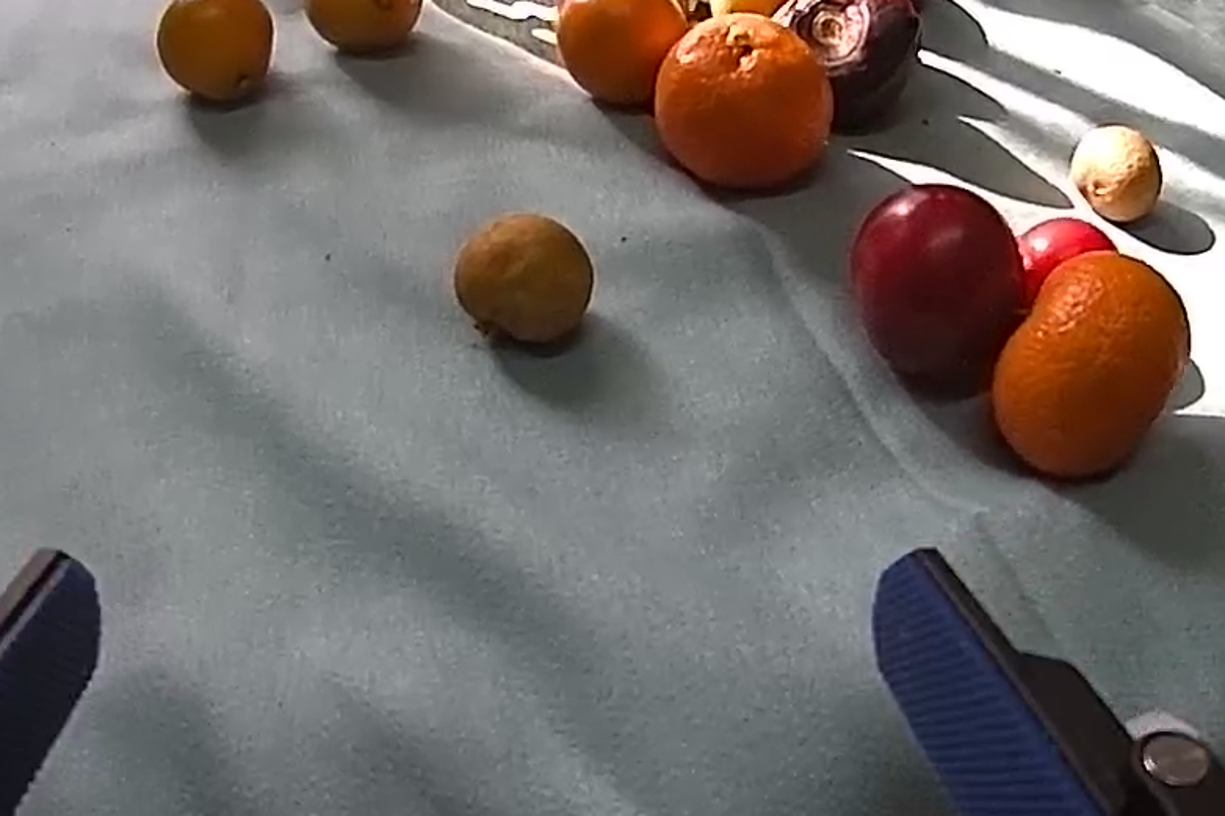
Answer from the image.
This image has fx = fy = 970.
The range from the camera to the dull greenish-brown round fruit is 19.8 centimetres.
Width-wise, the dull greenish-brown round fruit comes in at 3.0 centimetres.
